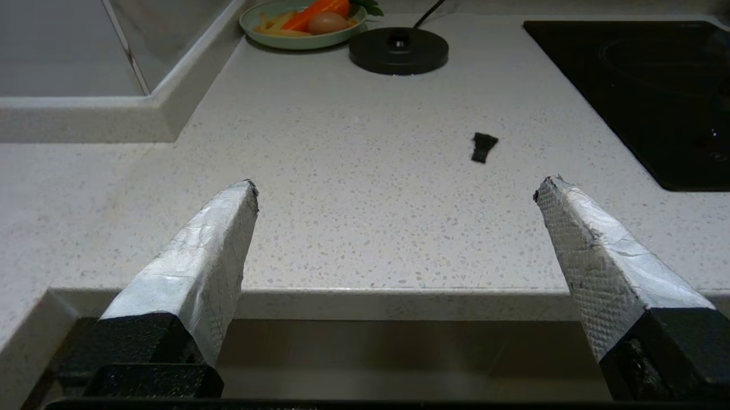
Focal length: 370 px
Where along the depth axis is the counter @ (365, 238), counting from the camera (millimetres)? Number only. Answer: 284
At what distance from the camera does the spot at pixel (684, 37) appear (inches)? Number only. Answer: 21.6
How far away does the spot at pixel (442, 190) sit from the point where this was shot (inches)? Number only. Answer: 12.7
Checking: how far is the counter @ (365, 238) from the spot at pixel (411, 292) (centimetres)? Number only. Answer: 5.6
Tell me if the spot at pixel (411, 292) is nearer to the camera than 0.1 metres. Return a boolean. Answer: false
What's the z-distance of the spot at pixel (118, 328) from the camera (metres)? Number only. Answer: 0.074
